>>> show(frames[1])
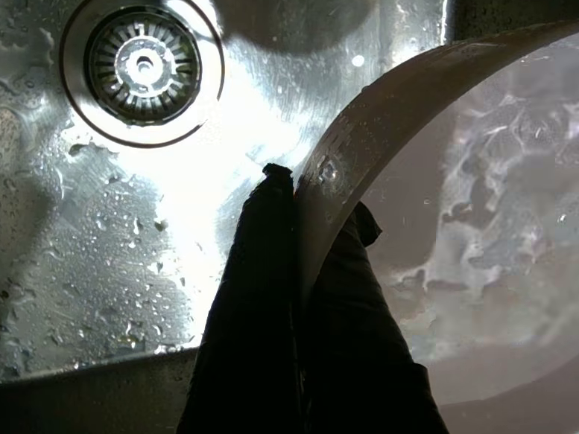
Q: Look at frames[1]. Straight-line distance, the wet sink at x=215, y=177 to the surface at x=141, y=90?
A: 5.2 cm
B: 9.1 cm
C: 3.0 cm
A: B
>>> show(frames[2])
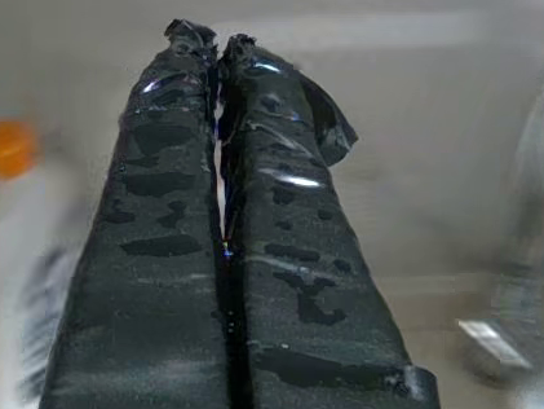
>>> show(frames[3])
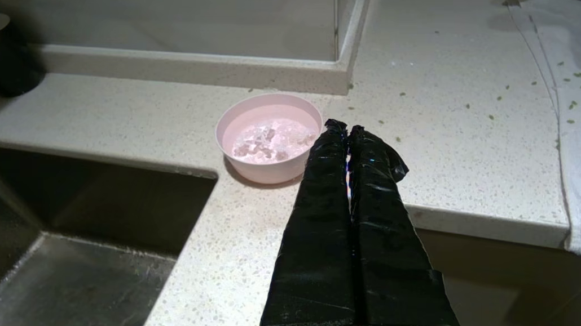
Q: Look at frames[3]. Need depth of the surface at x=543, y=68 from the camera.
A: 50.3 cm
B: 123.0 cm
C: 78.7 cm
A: A
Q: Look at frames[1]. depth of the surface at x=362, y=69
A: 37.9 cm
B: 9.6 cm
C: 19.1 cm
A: A
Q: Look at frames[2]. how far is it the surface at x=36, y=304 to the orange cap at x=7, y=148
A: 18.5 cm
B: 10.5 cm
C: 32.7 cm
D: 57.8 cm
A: B
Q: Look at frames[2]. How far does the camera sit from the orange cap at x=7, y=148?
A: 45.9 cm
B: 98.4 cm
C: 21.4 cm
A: A
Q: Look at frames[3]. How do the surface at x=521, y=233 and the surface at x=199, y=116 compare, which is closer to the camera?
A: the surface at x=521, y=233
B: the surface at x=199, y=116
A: A
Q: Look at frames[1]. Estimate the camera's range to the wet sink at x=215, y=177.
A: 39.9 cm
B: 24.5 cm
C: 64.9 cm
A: A
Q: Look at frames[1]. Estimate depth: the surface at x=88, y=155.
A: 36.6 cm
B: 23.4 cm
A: A
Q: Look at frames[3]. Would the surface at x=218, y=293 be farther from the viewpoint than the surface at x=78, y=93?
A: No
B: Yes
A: A
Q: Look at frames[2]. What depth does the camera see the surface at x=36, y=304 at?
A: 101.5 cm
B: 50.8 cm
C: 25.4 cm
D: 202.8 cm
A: B
